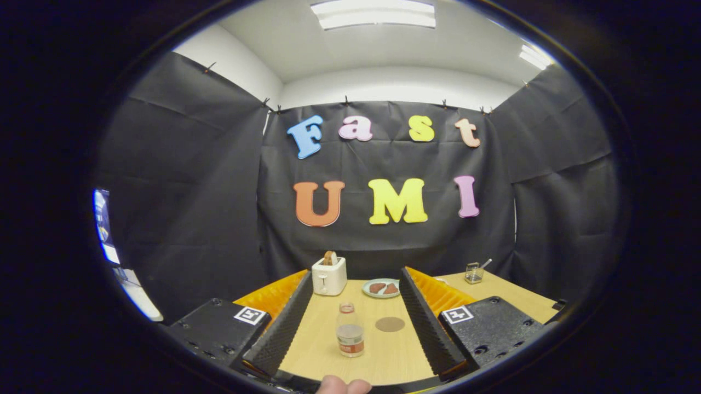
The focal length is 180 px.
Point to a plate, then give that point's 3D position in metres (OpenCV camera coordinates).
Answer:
(381,288), at (0.130, 0.504, 0.758)

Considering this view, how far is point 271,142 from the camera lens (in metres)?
1.11

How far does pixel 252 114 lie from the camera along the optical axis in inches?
36.78

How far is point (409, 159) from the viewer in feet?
3.57

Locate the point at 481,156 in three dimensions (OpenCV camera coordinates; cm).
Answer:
(91.2, -35.1, 99.6)

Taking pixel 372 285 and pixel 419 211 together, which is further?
pixel 419 211

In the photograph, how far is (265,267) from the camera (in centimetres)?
98.2

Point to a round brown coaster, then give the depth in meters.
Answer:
(390, 324), 0.440 meters

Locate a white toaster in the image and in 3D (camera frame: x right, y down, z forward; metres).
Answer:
(328, 275), at (-0.119, 0.391, 0.710)

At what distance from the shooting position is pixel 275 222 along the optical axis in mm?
1026

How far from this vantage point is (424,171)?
106.7cm

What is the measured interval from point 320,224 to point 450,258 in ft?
2.81

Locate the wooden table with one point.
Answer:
(383, 355)

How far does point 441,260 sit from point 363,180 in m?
0.76

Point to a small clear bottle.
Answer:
(350, 331)

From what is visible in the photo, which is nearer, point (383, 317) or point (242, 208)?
point (383, 317)

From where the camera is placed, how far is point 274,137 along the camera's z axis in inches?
44.43

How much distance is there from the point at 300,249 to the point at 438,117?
58.63 inches

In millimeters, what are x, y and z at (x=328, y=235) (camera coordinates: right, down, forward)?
(-160, 247, 1028)

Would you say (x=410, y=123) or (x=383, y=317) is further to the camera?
(x=410, y=123)

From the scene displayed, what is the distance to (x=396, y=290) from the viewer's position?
702mm

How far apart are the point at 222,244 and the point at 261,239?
0.31 meters

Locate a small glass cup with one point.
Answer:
(473, 272)
